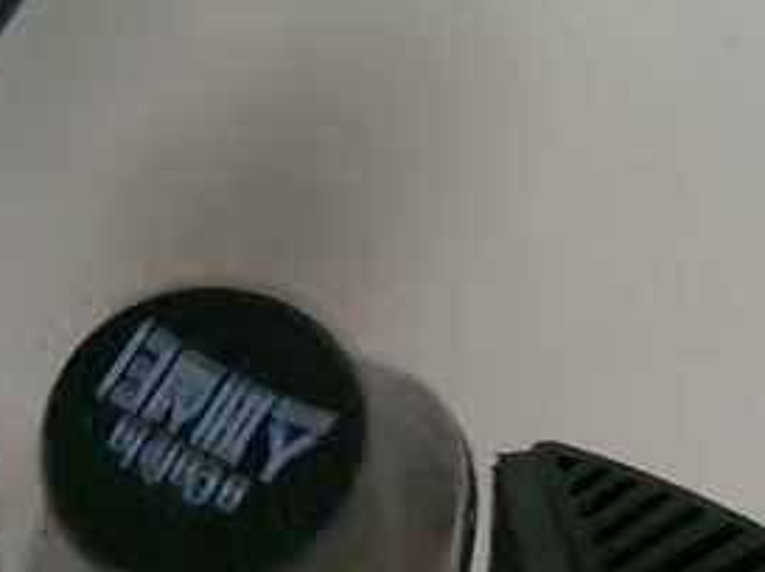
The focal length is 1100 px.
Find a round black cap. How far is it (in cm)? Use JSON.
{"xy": [208, 416], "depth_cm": 12.5}
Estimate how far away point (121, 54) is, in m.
0.344
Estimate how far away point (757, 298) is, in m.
0.305
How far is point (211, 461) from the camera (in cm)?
12.3
